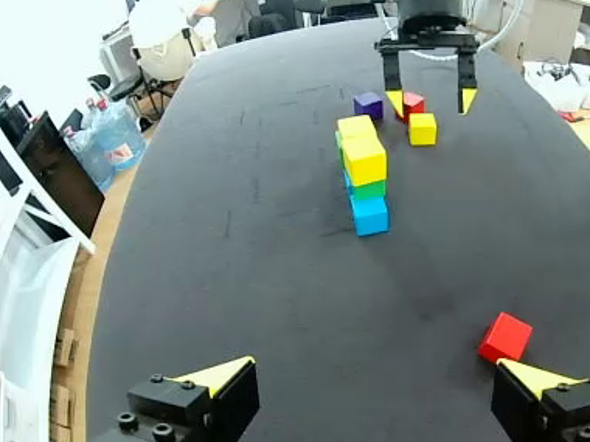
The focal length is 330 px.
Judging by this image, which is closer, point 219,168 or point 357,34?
point 219,168

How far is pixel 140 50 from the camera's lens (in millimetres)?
1710

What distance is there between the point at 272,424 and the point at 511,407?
0.203 metres

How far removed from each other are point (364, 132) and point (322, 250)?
119 millimetres

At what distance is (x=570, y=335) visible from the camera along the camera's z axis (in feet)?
0.640

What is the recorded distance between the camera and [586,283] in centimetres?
21.7

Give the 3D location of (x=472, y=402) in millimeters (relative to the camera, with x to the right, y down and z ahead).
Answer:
(129, 140, 194)

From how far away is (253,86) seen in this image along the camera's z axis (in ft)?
1.906

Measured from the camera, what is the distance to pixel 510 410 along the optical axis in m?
0.074

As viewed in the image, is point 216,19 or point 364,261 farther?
point 216,19

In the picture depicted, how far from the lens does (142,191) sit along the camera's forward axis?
1.501ft

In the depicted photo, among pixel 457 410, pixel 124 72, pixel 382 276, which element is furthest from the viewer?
pixel 124 72

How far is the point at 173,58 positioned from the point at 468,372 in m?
2.169

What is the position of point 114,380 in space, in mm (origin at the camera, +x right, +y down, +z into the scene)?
(-203, 158, 279)

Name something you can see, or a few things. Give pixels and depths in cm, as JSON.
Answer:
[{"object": "purple cube", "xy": [368, 107], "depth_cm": 41.4}]

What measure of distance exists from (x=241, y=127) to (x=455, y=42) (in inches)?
12.93

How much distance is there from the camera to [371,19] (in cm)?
73.0

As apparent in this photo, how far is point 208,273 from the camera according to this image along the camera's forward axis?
0.333m
